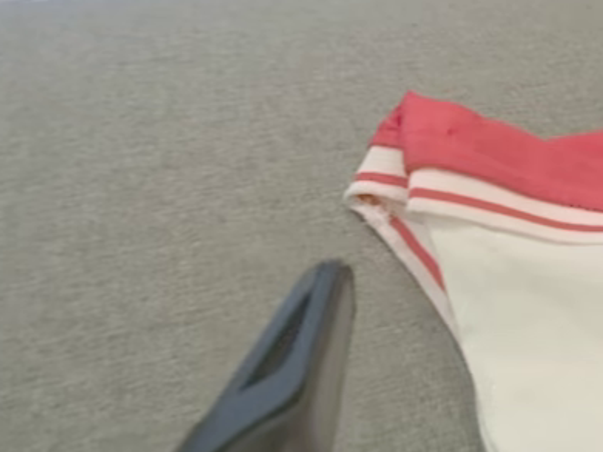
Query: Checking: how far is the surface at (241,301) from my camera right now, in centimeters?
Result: ~20.5 centimeters
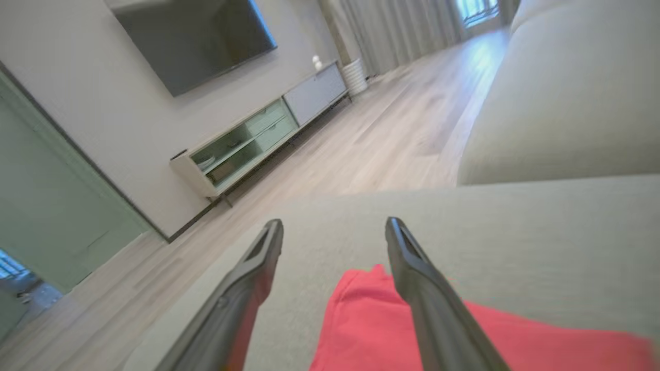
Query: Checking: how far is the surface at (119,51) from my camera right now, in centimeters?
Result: ~174.2 centimeters
